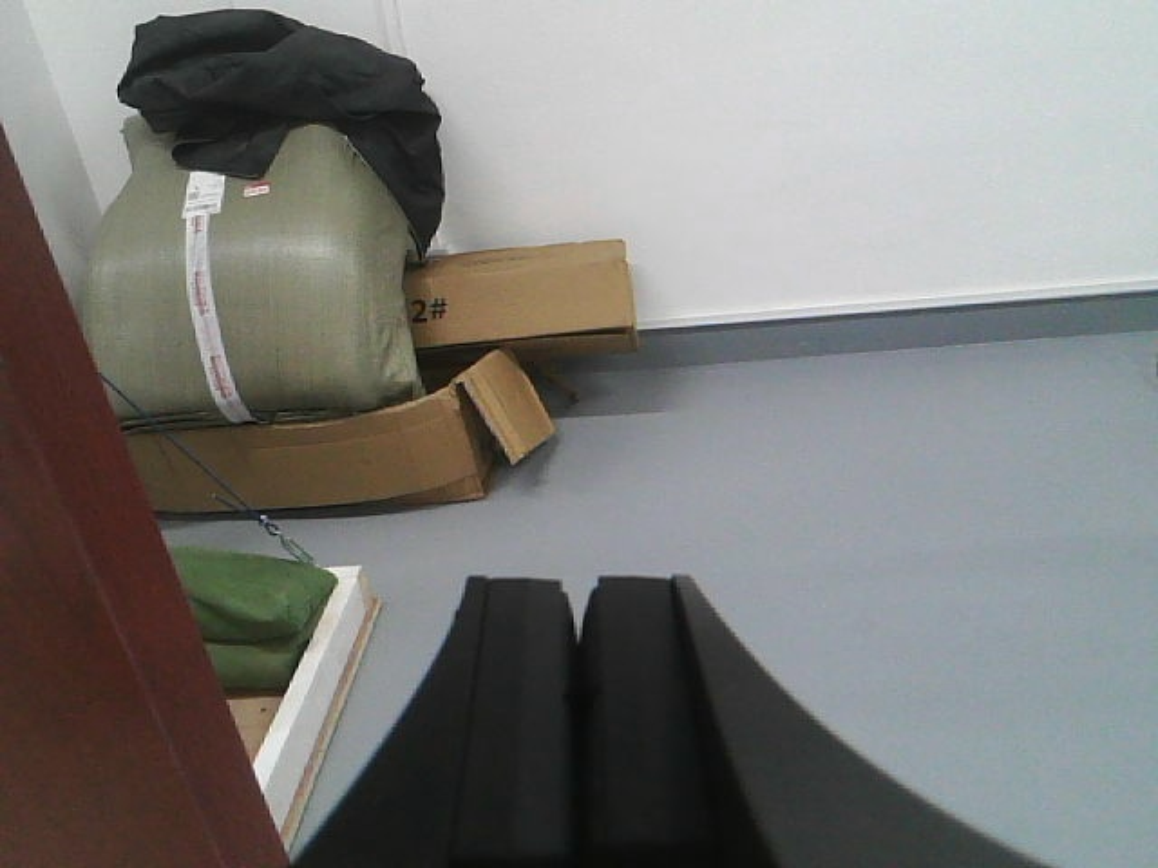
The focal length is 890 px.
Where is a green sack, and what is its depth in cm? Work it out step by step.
Position in the image: (246, 597)
Endpoints: (243, 642), (254, 555)
Apparent size = sqrt((254 - 243)^2 + (642 - 555)^2) = 88 px
Actual size ≈ 14.0 cm
Distance from the camera = focal length * actual size / apparent size = 890 * 14.0 / 88 = 141.6 cm
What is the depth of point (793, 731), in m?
0.09
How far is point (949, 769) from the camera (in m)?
1.15
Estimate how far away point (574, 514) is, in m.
1.74
